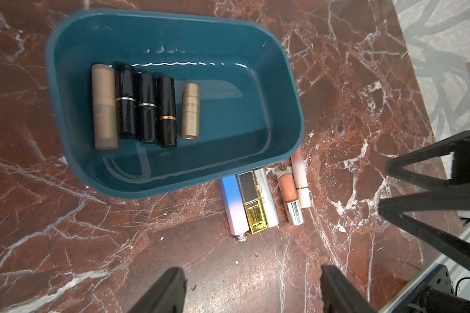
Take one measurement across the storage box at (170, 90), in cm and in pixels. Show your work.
Physical size ≈ 24.9 cm
Opposite edges: (55, 118), (289, 63)
Apparent size = √((289 − 55)² + (118 − 63)²) = 240 px
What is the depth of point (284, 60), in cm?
27.5
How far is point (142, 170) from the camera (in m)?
0.238
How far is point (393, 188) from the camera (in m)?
0.436
